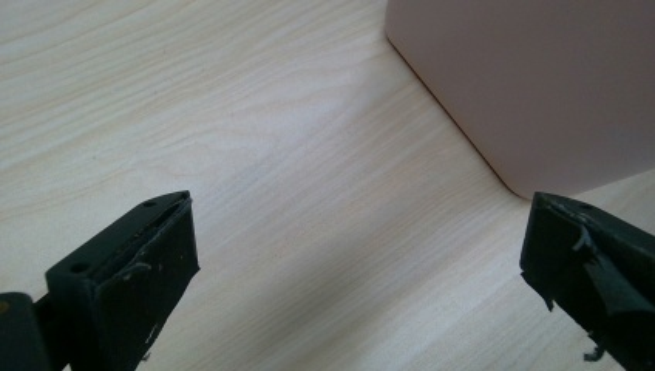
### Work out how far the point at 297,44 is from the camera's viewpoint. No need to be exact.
0.20 m

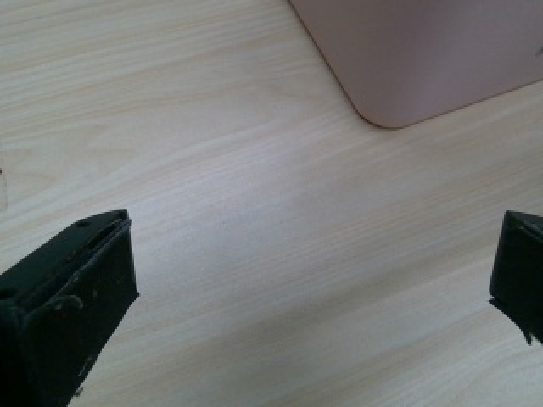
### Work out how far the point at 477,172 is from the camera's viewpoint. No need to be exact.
0.18 m

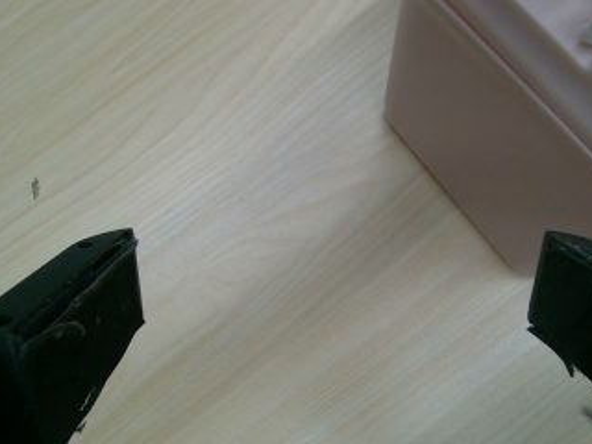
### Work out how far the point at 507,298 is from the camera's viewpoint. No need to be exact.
0.23 m

